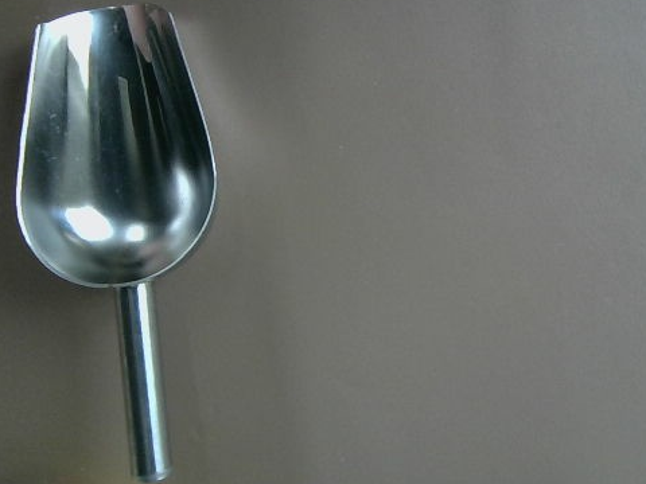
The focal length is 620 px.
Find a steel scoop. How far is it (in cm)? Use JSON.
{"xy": [116, 156], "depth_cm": 32.0}
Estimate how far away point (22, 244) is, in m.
0.342
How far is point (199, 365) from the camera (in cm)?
35.0
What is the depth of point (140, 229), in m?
0.321
